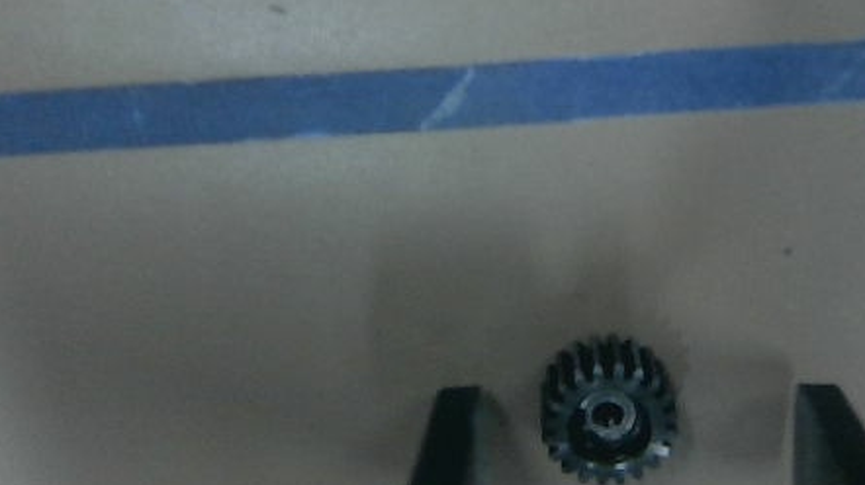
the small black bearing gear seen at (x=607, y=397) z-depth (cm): 15
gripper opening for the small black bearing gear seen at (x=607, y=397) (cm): 2
